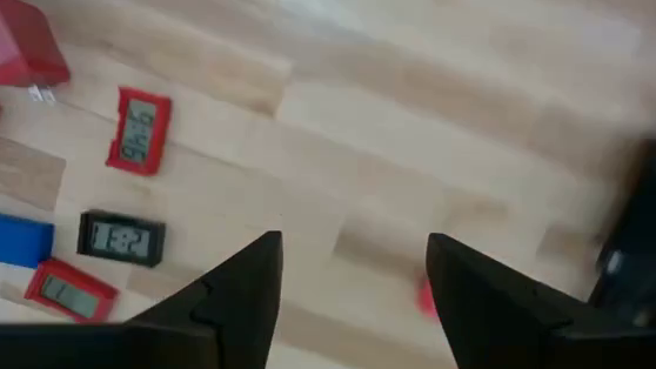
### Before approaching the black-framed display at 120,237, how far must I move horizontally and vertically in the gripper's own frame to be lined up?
left: 167 mm / down: 89 mm

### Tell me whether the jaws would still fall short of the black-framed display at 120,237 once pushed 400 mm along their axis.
nope

